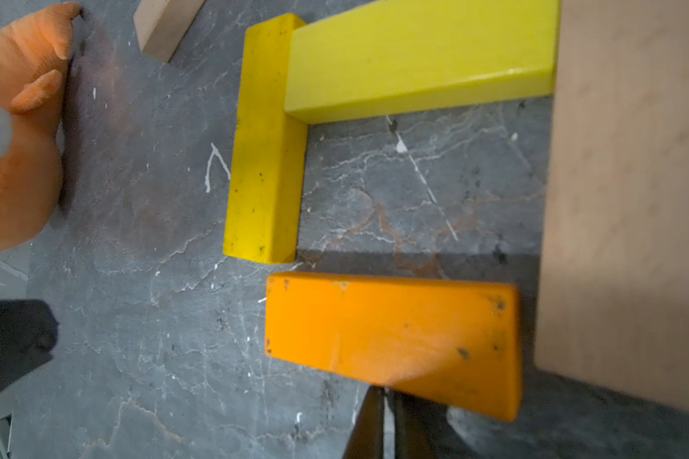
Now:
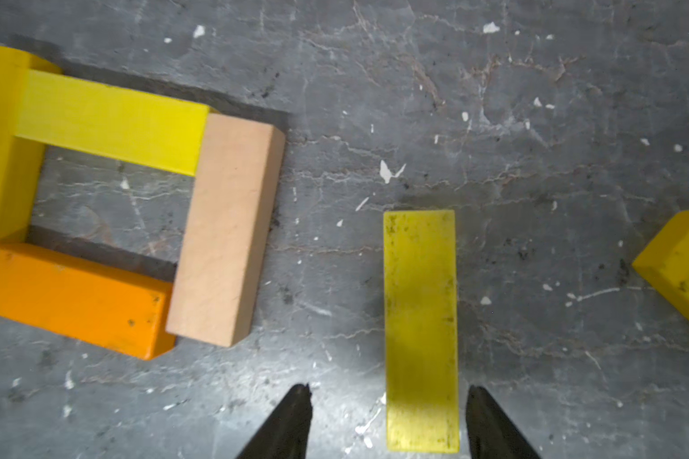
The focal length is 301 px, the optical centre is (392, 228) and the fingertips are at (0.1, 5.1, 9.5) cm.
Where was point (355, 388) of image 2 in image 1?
out of view
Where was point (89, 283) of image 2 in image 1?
[383, 299]
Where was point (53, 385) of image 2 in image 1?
[338, 428]
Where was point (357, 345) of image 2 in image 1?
out of view
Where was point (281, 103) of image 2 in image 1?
out of view
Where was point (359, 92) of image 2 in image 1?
out of view
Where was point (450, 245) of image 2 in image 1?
out of view
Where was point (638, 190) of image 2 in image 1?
out of view
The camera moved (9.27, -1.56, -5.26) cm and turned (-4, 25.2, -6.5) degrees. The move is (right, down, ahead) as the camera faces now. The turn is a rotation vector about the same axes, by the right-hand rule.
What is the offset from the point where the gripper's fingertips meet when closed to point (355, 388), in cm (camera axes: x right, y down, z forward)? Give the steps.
Match in image 1: out of view, so can't triangulate
Estimated depth ≈ 13.6 cm
Right of the camera ≈ -1.7 cm
Down from the camera ≈ 6.8 cm
Offset = (right, down, depth) - fingertips = (-1.7, 6.8, 13.6) - (0.1, 5.1, 9.5) = (-1.8, 1.7, 4.1) cm
Would closing now pinch that exact spot? no
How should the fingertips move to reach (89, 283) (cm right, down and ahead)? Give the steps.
Match in image 1: (383, 299)
Lens distortion: small
Corrected for the turn = (383, 299) rotated by (4, -25.2, 6.5) degrees = (232, 275)
Disparity in x = 232 - 89 = 143 px
Pixels from centre = 232 - 392 = -160 px
Depth = (focal length · move right - pixels from centre · move ahead) / disparity = (301 · 9.27 - (-160) · (-5.26)) / 143 = (2790.27 - 841.6) / 143 = 1948.67 / 143 = 13.6 cm
Right of the camera ≈ -13.7 cm
Down from the camera ≈ 2.3 cm
Offset = (right, down, depth) - fingertips = (-13.7, 2.3, 13.6) - (0.1, 5.1, 9.5) = (-13.8, -2.8, 4.1) cm
Would closing now pinch that exact spot? no
